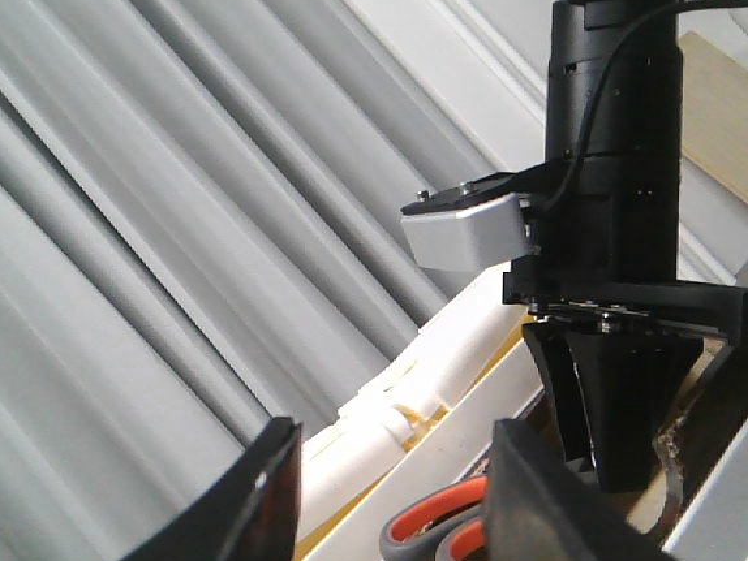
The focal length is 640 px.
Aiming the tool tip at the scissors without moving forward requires 1.8 cm right and 10.2 cm down.
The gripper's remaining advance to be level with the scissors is 9.9 cm.
